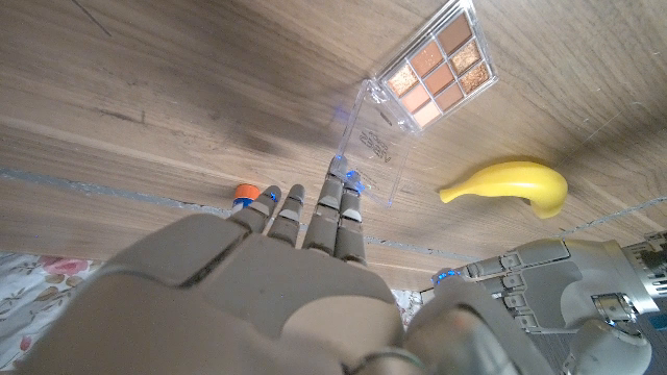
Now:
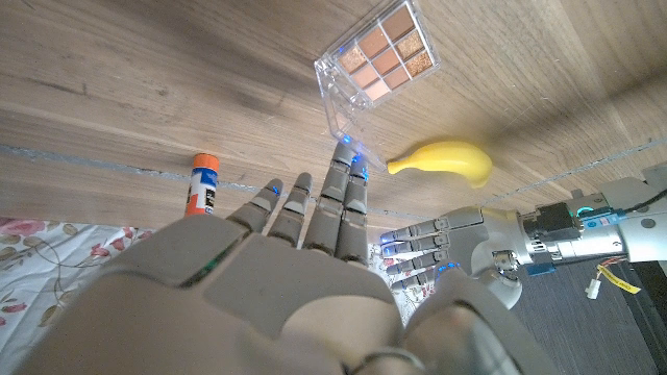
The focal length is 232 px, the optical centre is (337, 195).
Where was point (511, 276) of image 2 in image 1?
[628, 329]
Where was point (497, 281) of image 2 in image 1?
[610, 336]
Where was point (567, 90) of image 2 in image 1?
[666, 91]
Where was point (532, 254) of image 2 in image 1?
[656, 299]
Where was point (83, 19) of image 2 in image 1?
[152, 42]
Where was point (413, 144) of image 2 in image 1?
[470, 167]
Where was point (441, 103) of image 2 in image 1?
[508, 115]
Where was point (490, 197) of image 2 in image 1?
[555, 232]
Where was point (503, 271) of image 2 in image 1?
[614, 322]
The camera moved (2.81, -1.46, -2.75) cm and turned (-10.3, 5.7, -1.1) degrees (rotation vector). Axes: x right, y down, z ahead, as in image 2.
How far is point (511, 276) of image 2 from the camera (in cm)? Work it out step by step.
In image 1: (628, 329)
Lens distortion: small, but non-square pixels can throw off triangulation
Depth by eye ~ 27.4 cm
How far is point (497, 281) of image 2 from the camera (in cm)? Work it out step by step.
In image 1: (610, 336)
Lens distortion: small, but non-square pixels can throw off triangulation
Depth by eye ~ 27.2 cm
